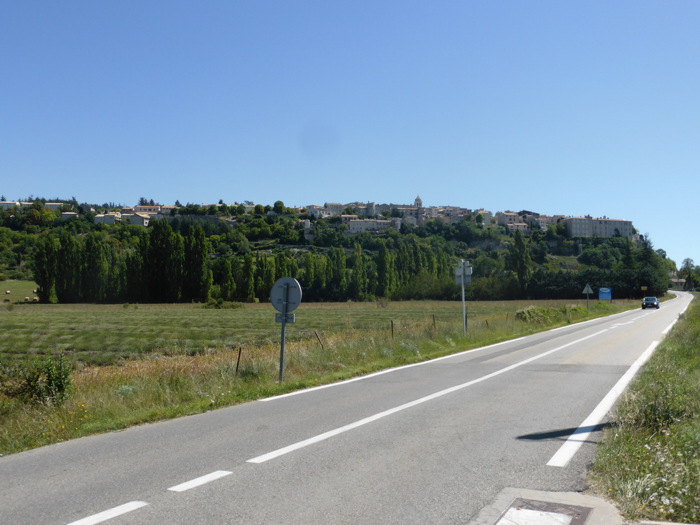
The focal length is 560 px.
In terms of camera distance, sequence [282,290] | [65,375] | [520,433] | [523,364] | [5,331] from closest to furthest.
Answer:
[520,433] < [65,375] < [282,290] < [523,364] < [5,331]

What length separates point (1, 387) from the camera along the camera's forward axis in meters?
10.9

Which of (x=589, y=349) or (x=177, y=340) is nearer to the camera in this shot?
(x=589, y=349)

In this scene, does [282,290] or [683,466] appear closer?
[683,466]

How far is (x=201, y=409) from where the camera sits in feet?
30.8

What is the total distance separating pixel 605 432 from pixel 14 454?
23.9 feet

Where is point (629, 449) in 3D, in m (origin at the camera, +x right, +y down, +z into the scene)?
(2.95, 1.98, 5.95)

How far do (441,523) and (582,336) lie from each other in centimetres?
2424

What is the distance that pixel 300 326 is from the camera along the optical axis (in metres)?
42.3

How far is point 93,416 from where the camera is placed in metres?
8.87

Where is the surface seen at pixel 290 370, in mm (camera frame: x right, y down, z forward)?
(-1450, 2627, 13641)

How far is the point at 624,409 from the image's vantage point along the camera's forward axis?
7.72m

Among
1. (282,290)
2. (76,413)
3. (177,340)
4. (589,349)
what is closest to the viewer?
(76,413)

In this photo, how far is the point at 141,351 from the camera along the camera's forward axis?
1047 inches

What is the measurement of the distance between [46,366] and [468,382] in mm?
8394

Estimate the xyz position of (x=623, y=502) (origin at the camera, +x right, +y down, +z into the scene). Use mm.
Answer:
(2292, 2012, 4711)

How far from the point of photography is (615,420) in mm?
7605

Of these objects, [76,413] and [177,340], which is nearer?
[76,413]

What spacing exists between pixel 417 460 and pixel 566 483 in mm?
1532

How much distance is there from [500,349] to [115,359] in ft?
51.7

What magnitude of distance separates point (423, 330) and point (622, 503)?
1895 cm

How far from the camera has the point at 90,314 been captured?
197 ft

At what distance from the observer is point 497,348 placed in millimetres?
21109
